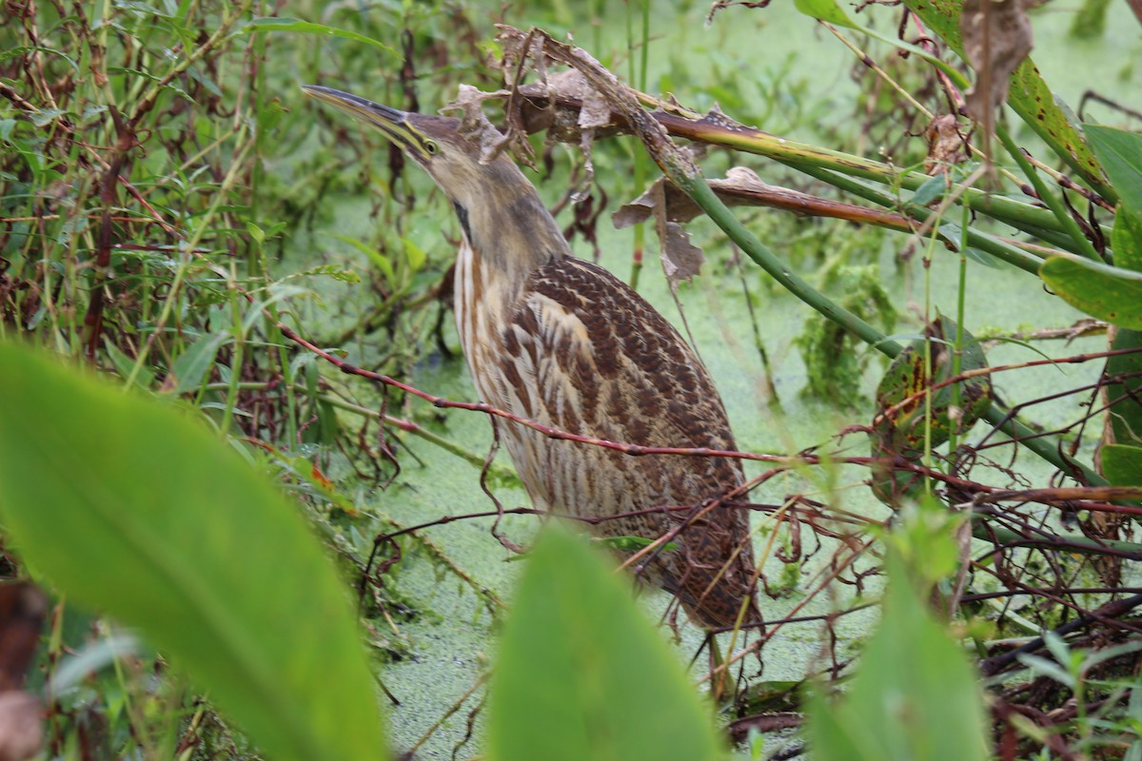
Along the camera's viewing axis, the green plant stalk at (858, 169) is 154cm out.
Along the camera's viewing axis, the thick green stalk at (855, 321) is 151cm out.
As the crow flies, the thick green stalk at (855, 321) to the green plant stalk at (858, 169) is 13cm.
